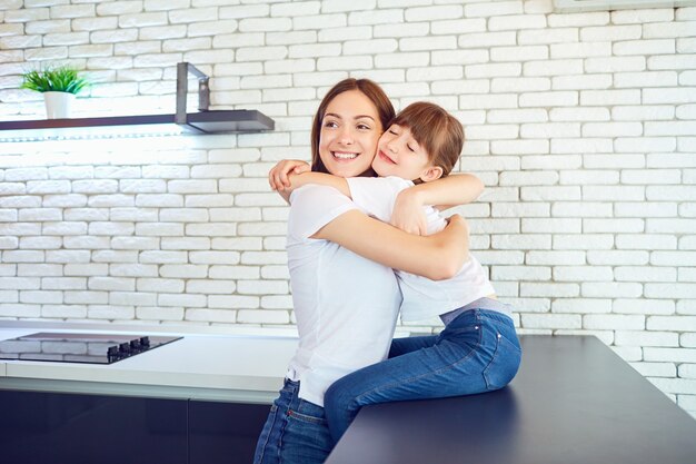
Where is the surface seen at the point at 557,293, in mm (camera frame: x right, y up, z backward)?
(861, -251, -2318)

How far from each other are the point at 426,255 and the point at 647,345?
4.77ft

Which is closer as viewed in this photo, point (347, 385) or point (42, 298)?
point (347, 385)

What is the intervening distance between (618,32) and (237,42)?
162 cm

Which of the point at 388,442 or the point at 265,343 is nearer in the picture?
the point at 388,442

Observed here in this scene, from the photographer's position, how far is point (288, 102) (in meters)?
2.50

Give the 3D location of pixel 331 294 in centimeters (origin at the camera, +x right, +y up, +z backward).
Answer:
(-4, -15, -136)

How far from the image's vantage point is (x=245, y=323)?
2.51m

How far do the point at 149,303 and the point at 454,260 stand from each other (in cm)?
173

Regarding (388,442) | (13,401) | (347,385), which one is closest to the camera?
(388,442)

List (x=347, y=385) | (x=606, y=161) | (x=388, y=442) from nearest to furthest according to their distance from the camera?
(x=388, y=442), (x=347, y=385), (x=606, y=161)

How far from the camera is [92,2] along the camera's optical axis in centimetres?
267

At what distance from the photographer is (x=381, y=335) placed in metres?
1.38

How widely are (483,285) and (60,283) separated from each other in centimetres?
207

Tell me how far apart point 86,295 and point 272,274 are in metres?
0.91

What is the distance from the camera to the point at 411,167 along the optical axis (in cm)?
161

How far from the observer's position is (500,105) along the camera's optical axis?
2.35 meters

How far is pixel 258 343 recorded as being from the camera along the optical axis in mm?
2357

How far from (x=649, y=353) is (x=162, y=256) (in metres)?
2.11

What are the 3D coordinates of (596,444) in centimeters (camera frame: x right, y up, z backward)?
(46, -40, -105)

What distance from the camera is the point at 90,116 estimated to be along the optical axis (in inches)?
105

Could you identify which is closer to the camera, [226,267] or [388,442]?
[388,442]

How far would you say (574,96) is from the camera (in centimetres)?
231
